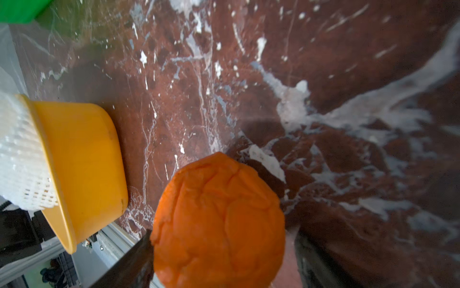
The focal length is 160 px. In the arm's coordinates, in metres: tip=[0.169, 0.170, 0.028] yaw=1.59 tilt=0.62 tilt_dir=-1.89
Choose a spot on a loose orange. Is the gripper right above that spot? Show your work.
Loose orange: at (218, 219)
Spot straight below the gripper: (225, 237)
Offset right in the picture ≈ 0.006 m (as if seen from straight overhead; perspective puts the point's pixel left of the landing spot)
Offset up in the picture ≈ 0.026 m
Picture right, in the arm's axes = (cos(yaw), sin(yaw)) = (cos(1.59), sin(1.59)) = (-0.019, 1.000)
Picture up, in the arm's axes = (-sin(yaw), cos(yaw)) = (-1.000, -0.019)
Move = offset right × picture right + offset up × picture up = 0.006 × (-0.019, 1.000) + 0.026 × (-1.000, -0.019) = (-0.026, 0.006) m
Goal = tip + move = (0.169, 0.170) + (-0.026, 0.006) = (0.143, 0.176) m
Distance to move = √((-0.026)² + 0.006²) = 0.027 m
Lined up (within 0.02 m)? 0.027 ≥ 0.02, so no
